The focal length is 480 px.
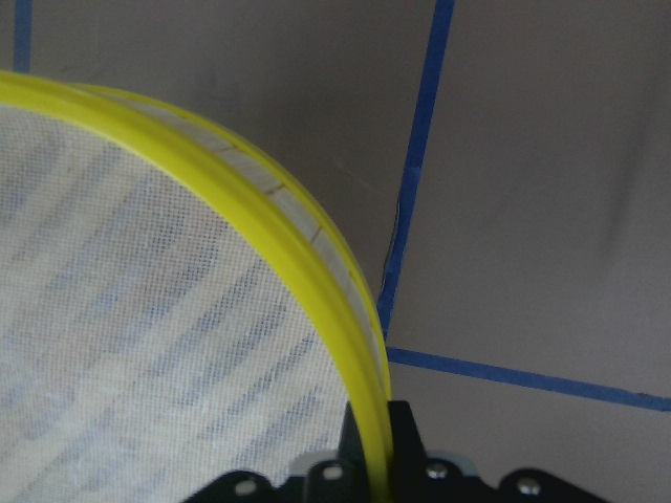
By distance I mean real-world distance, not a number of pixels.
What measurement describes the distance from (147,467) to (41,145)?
0.11 m

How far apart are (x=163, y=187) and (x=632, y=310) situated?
0.928 ft

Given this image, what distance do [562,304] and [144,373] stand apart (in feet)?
0.80

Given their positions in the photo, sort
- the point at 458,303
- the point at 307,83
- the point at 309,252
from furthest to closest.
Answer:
the point at 458,303 > the point at 307,83 > the point at 309,252

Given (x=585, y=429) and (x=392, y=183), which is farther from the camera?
(x=585, y=429)

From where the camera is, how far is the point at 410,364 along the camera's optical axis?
31.2cm

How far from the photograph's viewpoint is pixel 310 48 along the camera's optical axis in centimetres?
27.3

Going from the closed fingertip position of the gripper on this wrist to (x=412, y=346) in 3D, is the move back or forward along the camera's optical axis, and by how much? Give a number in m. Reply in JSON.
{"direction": "forward", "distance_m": 0.149}

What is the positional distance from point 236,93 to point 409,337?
0.595ft

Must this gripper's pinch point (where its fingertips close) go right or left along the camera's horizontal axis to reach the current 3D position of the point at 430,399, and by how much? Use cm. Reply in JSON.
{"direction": "right", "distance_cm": 4.7}

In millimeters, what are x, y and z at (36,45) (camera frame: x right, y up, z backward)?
(-178, 118, -280)

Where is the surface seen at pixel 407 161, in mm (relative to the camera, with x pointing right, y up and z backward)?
(38, 51, -283)

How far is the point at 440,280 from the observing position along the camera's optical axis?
29.8cm

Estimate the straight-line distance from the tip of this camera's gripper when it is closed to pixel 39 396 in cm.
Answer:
11.2

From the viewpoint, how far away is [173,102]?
0.28 m

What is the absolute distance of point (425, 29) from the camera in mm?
267

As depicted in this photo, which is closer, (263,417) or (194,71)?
(263,417)

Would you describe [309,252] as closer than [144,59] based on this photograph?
Yes

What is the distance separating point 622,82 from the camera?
0.27 meters

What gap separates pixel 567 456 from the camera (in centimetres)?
31.9

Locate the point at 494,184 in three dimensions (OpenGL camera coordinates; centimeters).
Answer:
(8.9, 3.7, -28.4)

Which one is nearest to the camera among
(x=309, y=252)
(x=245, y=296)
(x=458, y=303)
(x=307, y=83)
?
(x=309, y=252)

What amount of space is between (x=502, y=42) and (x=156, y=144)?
8.84 inches

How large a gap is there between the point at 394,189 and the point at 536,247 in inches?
3.62

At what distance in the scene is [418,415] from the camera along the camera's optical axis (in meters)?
0.32

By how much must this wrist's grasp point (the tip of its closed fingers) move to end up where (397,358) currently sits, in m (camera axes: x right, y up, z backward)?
(0.025, -0.011, -0.151)

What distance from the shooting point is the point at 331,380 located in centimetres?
14.5
